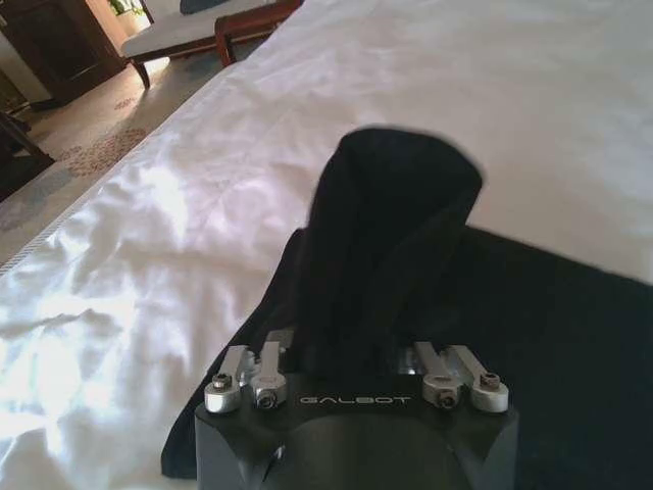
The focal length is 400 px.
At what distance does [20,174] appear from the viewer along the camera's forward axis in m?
2.675

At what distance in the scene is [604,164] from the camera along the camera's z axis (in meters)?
0.320

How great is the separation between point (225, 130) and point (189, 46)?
2919 millimetres

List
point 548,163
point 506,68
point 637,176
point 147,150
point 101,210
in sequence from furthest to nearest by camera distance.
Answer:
point 147,150, point 101,210, point 506,68, point 548,163, point 637,176

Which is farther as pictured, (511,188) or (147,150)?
(147,150)

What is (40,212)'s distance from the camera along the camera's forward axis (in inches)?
89.76

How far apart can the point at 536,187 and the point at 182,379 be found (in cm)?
31.7

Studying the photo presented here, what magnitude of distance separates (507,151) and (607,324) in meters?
0.185

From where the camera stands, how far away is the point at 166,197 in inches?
19.19

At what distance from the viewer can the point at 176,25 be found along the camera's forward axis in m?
3.070

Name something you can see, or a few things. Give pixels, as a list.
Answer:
- clothes (393, 226)

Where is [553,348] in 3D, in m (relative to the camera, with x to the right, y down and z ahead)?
(0.135, 0.058, 0.231)

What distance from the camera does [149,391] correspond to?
0.294m

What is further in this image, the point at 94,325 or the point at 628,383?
the point at 94,325

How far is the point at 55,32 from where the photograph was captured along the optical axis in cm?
374.6

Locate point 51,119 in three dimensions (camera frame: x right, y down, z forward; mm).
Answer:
(-2503, -1191, 3661)

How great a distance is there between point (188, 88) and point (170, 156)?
9.334ft

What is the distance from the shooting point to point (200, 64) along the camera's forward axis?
3435 millimetres
